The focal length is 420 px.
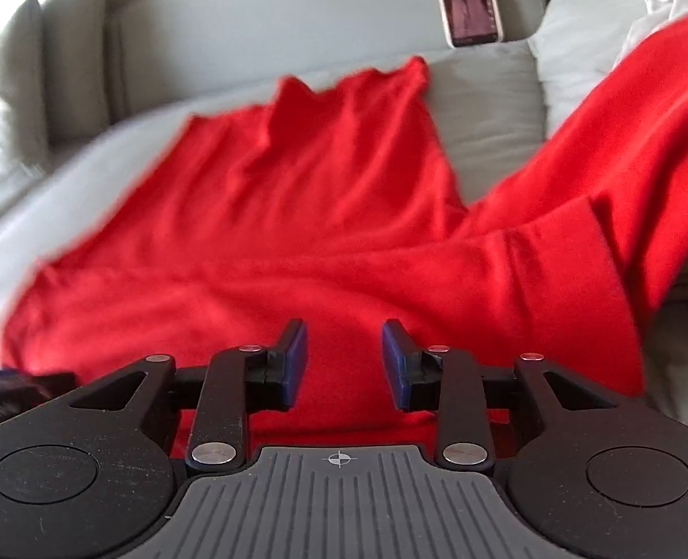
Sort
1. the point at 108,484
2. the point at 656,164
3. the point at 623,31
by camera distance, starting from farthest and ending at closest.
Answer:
the point at 623,31, the point at 656,164, the point at 108,484

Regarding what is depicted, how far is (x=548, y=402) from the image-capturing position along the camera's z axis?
0.07 metres

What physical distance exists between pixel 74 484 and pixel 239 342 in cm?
14.6

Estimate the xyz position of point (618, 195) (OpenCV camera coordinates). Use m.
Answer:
(0.107, -0.030, 0.139)

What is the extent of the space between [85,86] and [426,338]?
37.80 inches

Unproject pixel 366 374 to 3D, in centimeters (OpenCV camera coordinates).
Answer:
(0.9, 3.8, 16.6)

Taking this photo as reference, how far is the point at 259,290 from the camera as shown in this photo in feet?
0.70

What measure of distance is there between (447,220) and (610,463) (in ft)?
0.56

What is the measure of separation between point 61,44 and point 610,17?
3.435 feet

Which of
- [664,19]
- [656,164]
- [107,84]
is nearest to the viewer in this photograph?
[656,164]

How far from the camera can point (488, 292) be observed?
16.7 cm

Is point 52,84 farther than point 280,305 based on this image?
Yes

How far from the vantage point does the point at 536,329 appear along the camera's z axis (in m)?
0.15

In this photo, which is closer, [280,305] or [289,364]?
[289,364]

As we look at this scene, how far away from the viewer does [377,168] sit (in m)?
0.29

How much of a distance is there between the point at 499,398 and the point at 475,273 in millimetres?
92

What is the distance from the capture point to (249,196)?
33.6 centimetres

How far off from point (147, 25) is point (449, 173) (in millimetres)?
833

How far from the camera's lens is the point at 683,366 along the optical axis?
133mm

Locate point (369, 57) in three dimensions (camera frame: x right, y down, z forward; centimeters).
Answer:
(4.0, -34.0, 59.2)

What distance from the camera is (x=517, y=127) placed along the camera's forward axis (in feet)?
1.09

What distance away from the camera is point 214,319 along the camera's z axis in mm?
210

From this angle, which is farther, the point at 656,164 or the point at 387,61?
the point at 387,61
